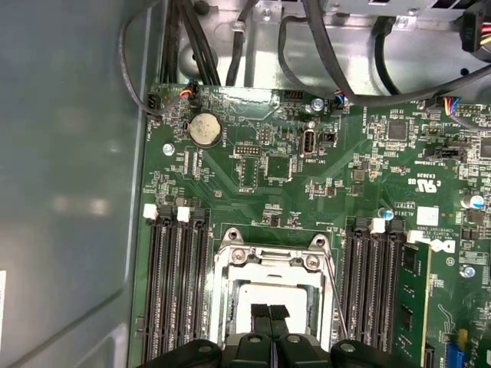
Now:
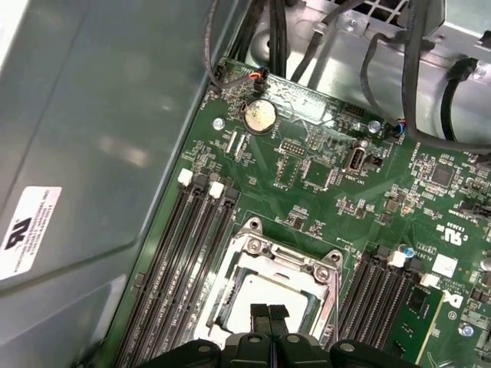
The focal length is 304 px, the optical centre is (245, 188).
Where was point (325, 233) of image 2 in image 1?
[304, 221]
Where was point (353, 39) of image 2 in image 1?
[273, 27]
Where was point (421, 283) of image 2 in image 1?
[408, 241]
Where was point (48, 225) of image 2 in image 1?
[5, 310]
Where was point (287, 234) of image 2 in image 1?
[267, 235]
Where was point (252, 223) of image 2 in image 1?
[230, 234]
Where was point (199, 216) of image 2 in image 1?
[177, 244]
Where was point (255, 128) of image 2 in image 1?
[203, 142]
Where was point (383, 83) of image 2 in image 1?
[313, 60]
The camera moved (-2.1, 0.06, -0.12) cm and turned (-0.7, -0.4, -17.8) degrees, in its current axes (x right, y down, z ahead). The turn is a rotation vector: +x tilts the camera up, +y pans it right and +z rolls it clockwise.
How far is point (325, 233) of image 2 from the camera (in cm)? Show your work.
Same point in image 1: (304, 221)
Lens distortion: small
With the camera's turn undone = (304, 221) rotated by (0.7, 0.4, 17.8) degrees = (294, 234)
Disparity in x = 294 − 325 = -31 px
Pixels from centre = 294 − 245 = 49 px
Depth = (focal length × move right − pixels from centre × move ahead) ÷ disparity = (304 × (-2.1) − 49 × (-0.12)) ÷ (-31) = (-638.4 − (-5.88)) ÷ (-31) = -632.52 ÷ (-31) = 20.4 cm
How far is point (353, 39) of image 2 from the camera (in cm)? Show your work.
Same point in image 1: (273, 27)
Lens distortion: small
With the camera's turn undone = (273, 27) rotated by (0.7, 0.4, 17.8) degrees = (324, 39)
Disparity in x = 324 − 353 = -29 px
Pixels from centre = 324 − 245 = 79 px
Depth = (focal length × move right − pixels from centre × move ahead) ÷ disparity = (304 × (-2.1) − 79 × (-0.12)) ÷ (-29) = (-638.4 − (-9.48)) ÷ (-29) = -628.92 ÷ (-29) = 21.7 cm
